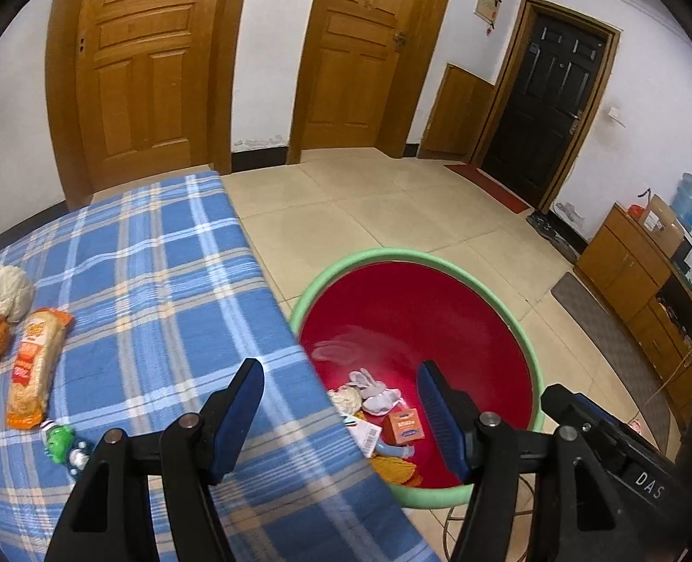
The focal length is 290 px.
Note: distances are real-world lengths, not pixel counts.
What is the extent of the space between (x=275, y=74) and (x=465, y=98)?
5.373 feet

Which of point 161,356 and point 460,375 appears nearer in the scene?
point 161,356

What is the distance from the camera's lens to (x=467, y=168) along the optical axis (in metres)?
2.38

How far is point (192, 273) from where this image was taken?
205 mm

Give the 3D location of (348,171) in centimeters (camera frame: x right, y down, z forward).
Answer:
(1.5, -68.7, 170.2)

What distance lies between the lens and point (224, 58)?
950 millimetres

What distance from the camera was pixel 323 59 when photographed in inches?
54.73

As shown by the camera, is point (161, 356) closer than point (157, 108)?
Yes

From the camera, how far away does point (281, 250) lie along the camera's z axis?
3.562ft

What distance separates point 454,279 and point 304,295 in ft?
0.54

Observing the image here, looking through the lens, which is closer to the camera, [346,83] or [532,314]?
[532,314]

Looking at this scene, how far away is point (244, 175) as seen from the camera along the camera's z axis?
1455 millimetres

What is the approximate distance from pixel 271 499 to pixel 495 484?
0.393ft

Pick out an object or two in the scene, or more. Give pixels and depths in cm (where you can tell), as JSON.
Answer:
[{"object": "small green toy", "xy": [60, 441]}, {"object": "white sock", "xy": [375, 389], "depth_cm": 41.1}, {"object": "orange box", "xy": [404, 426], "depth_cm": 36.4}, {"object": "crumpled tissue", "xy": [347, 398], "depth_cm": 38.4}, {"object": "blue plaid table", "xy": [161, 271], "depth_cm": 20.0}, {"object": "snack packet", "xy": [34, 365]}]

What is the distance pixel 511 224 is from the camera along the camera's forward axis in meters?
1.72

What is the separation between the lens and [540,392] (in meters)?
0.20

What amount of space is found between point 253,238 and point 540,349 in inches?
50.33

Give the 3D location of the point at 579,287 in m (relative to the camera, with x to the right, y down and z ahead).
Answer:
(1.495, 0.027, 1.377)
